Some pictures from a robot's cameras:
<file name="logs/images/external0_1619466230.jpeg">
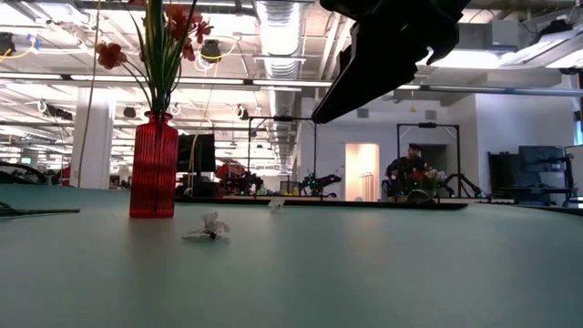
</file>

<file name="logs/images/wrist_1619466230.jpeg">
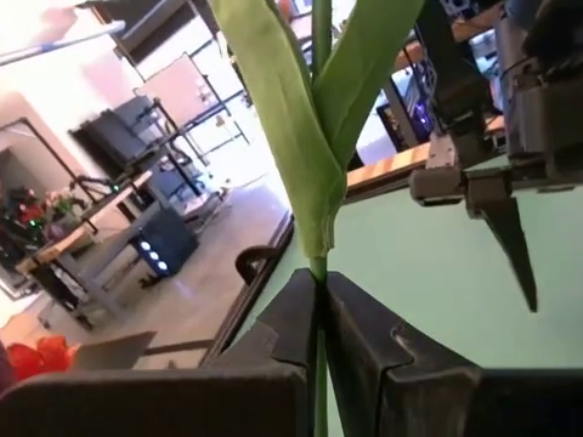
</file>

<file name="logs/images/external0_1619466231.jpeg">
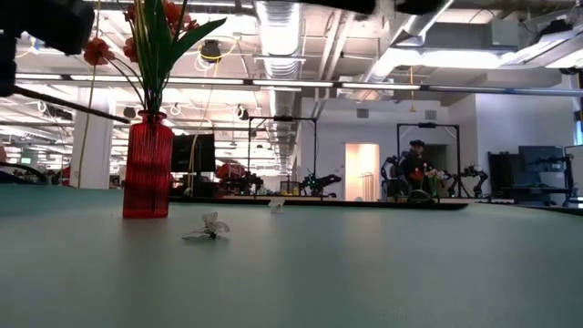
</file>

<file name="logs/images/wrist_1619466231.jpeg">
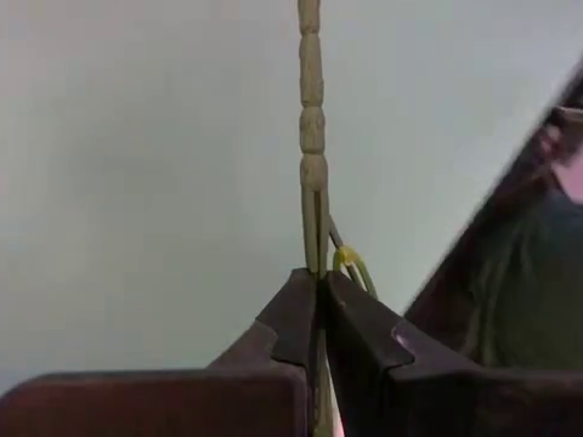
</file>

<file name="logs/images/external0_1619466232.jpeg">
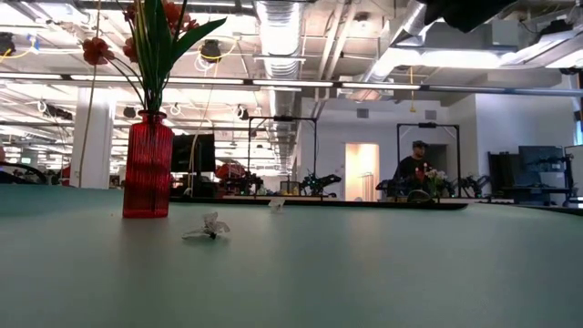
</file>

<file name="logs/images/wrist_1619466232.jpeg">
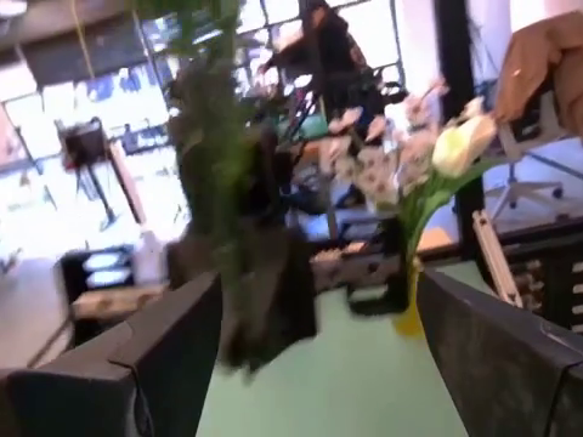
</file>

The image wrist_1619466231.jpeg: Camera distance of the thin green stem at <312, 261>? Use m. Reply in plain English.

Depth: 0.11 m.

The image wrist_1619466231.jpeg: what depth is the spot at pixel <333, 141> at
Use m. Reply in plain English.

Somewhere near 0.24 m.

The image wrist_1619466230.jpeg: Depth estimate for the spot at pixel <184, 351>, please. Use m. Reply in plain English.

Estimated at 2.39 m.

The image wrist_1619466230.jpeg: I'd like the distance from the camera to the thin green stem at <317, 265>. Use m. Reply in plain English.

The depth is 0.10 m.

